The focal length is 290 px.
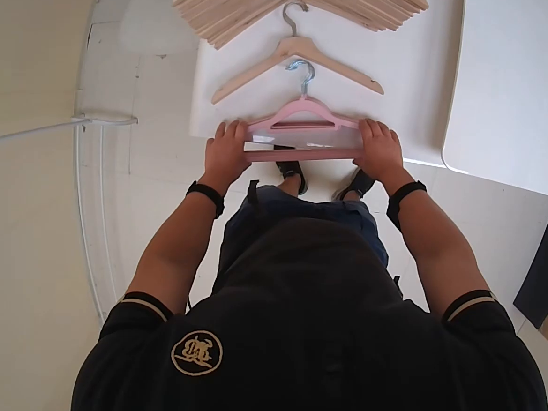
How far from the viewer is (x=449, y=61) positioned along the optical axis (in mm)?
587

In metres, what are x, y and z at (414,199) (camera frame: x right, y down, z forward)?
(0.230, -0.006, 0.433)

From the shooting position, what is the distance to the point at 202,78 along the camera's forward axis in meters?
0.612

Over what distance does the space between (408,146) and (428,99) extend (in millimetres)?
135

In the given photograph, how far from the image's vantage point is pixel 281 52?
1.766 ft

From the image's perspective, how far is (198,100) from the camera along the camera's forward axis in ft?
2.068

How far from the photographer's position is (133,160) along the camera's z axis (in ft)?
4.427

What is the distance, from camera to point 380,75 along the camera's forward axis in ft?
1.898

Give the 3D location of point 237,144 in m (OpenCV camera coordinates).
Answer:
(-0.073, -0.118, 0.557)

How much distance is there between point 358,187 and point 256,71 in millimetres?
835

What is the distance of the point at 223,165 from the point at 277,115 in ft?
0.527

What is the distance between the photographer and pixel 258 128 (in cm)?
58.8

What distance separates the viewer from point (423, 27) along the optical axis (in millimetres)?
534

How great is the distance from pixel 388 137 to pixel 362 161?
80 millimetres

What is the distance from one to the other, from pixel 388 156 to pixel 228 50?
42.1cm

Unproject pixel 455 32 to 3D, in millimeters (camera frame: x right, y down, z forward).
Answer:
(481, -463, 560)

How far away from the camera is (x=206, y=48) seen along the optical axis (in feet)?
1.944
